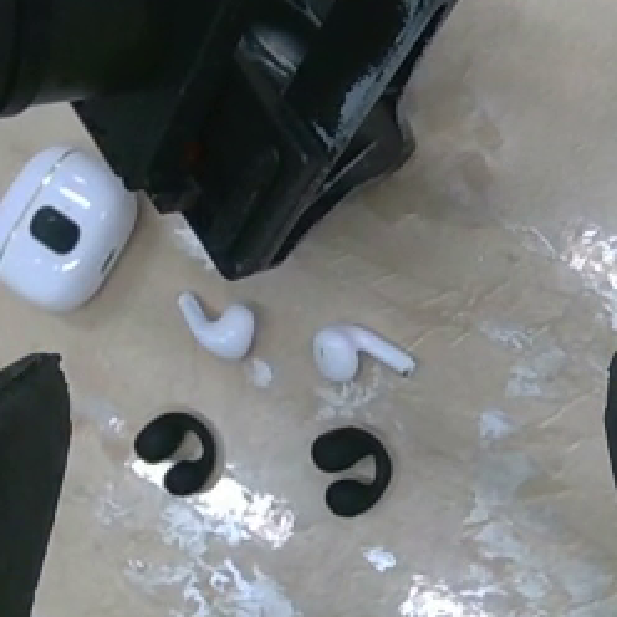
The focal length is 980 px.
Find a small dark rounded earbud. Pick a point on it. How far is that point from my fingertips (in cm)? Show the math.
Where the fingertips would meet: at (333, 374), depth: about 14.9 cm
Small dark rounded earbud: at (349, 446), depth: about 30.2 cm
Forward = object depth - fingertip depth = 30.2 - 14.9 = 15.3 cm
Right of the fingertips: about 0.3 cm
Down from the fingertips: about 4.1 cm
Distance = sqrt(forward^2 + right^2 + down^2) = sqrt(15.3^2 + 0.3^2 + 4.1^2) = 15.8 cm
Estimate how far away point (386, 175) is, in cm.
31.3
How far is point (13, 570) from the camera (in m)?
0.12
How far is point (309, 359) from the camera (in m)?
0.32
